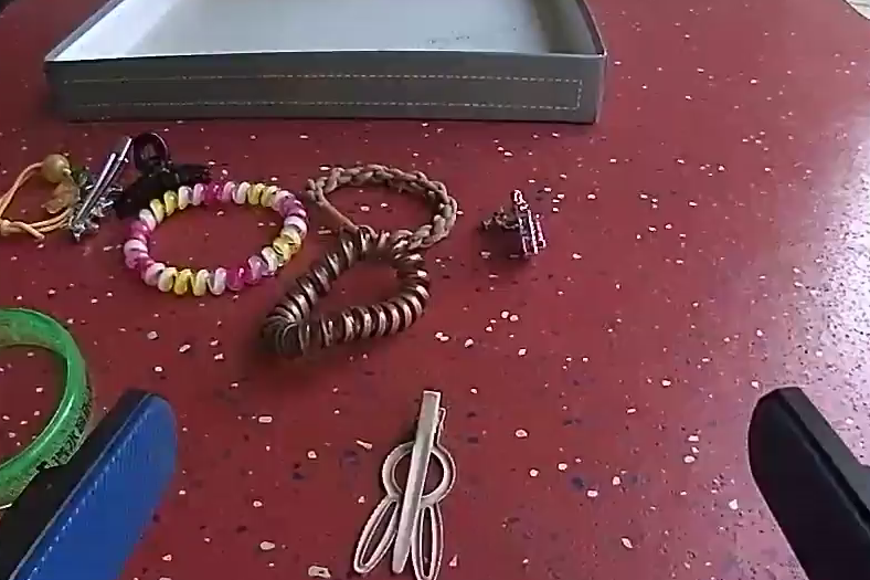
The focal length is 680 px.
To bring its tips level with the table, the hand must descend 5.9 cm.
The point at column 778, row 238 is 0.0 cm above the table.
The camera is 16.5 cm above the table.
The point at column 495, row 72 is 2.7 cm above the table.
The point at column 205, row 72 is 2.8 cm above the table.
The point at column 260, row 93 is 1.6 cm above the table.
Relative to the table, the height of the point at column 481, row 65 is 3.0 cm.
